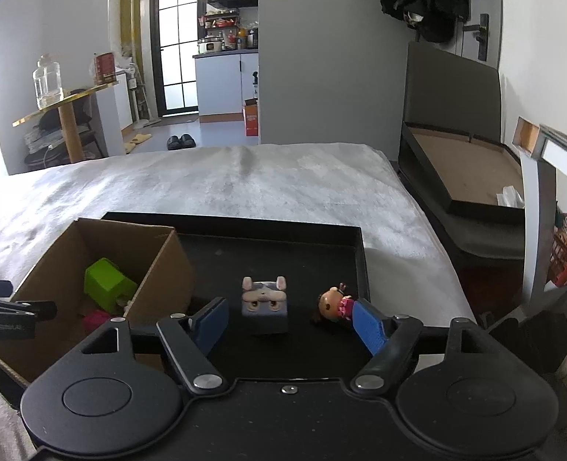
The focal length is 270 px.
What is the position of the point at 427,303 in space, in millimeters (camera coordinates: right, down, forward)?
(158, 79, 264)

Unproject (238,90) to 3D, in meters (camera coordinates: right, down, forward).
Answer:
(-0.426, -1.303, 2.305)

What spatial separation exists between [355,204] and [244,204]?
181 millimetres

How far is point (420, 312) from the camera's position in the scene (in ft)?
0.838

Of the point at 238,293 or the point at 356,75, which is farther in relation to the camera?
the point at 356,75

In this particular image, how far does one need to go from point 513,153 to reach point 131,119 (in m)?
3.155

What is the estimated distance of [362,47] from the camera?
1.162 m

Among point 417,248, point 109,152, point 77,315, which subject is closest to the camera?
point 77,315

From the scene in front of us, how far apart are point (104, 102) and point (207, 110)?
3.974 ft

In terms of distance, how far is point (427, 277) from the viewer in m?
0.295

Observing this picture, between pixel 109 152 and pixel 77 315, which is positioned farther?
pixel 109 152

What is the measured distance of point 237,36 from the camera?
7.174 feet

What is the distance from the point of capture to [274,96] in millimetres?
1353

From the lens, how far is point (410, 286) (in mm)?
285

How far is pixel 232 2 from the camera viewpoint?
6.339 feet

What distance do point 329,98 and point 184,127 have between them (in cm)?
162.9

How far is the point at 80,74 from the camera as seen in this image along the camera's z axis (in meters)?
1.148

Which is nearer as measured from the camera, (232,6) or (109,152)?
(109,152)

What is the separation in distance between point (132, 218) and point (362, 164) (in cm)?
45.3

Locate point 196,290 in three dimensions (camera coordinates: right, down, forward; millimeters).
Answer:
(-97, 66, 290)

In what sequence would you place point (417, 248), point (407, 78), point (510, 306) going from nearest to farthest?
point (417, 248) → point (510, 306) → point (407, 78)

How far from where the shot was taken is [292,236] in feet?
1.144

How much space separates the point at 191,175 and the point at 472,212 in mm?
566
